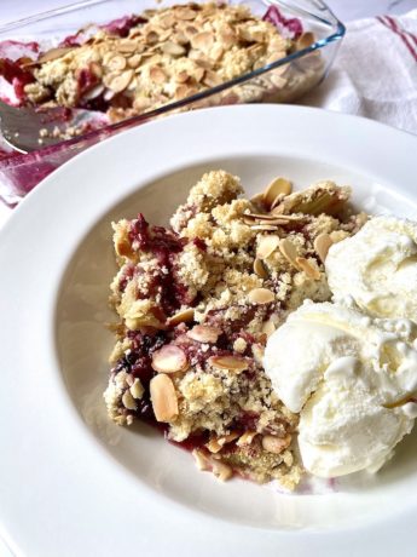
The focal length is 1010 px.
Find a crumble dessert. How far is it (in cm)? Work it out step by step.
Pixel: (220, 316)
Opposite edges: (186, 447), (273, 181)
Apparent size = √((273 - 186)² + (447 - 181)²) = 280 px
Real size ≈ 11.5 cm
Distance from the camera = focal length · real size / apparent size = 1010 · 11.5 / 280 = 41.5 cm
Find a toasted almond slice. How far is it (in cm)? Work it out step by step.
Pixel: (163, 397)
Opposite edges: (160, 375), (167, 420)
Apparent size = √((167 - 160)² + (420 - 375)²) = 46 px
Real size ≈ 1.8 cm
Distance from the camera = focal length · real size / apparent size = 1010 · 1.8 / 46 = 39.5 cm
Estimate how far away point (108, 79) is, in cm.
58.2
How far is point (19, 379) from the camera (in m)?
0.39
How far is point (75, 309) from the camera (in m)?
0.42
